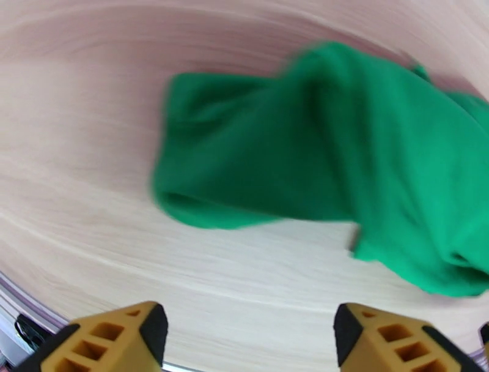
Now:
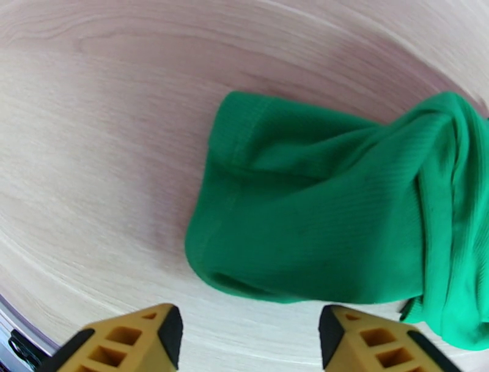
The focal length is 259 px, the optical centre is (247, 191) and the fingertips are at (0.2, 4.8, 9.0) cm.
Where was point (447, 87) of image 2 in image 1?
[357, 44]
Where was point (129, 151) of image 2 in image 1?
[111, 126]
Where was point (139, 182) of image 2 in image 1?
[119, 147]
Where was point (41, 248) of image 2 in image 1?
[44, 217]
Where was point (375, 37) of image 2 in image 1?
[286, 18]
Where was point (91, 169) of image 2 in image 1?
[83, 144]
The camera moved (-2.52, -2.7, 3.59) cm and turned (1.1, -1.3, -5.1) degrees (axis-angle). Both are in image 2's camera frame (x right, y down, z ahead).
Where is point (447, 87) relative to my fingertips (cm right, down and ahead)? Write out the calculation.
In image 1: (357, 44)
Lens distortion: too large to triangulate
Estimated depth ≈ 9.3 cm
Right of the camera ≈ 10.5 cm
Down from the camera ≈ -5.5 cm
From the fingertips = (right, down, depth) - fingertips = (10.5, -5.5, 9.3) - (0.2, 4.8, 9.0) = (10.3, -10.3, 0.3) cm
Between the fingers? no
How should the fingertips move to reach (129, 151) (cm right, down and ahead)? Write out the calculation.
In image 1: (111, 126)
Lens distortion: too large to triangulate
Estimated depth ≈ 10.6 cm
Right of the camera ≈ -5.3 cm
Down from the camera ≈ -1.8 cm
From the fingertips = (right, down, depth) - fingertips = (-5.3, -1.8, 10.6) - (0.2, 4.8, 9.0) = (-5.5, -6.6, 1.6) cm
Between the fingers? no
